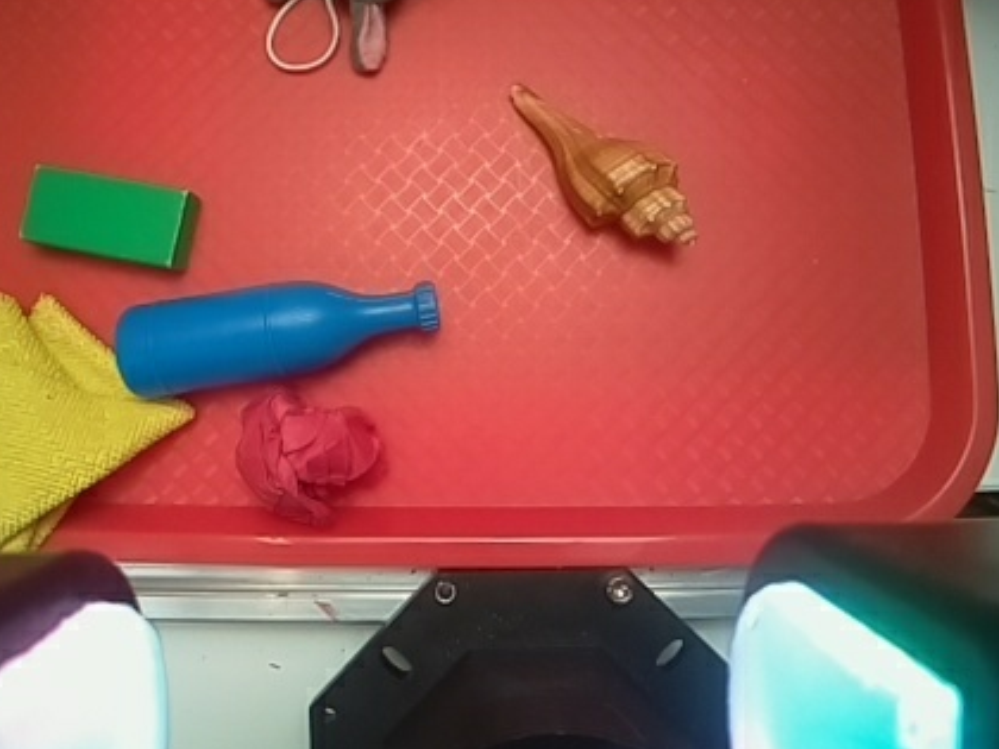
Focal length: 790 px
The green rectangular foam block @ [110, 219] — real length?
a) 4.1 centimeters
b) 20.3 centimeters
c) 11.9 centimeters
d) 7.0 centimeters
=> d
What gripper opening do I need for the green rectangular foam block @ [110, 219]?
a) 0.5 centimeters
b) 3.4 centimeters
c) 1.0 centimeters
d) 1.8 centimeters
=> b
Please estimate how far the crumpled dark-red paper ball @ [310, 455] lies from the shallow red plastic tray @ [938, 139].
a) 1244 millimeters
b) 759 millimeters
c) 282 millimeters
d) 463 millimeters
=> c
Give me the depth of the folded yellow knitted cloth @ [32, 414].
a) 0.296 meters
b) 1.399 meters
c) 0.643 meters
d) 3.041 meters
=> a
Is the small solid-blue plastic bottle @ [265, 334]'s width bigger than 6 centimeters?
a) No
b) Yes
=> a
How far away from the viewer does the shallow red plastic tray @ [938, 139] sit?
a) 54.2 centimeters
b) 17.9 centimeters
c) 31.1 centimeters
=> c
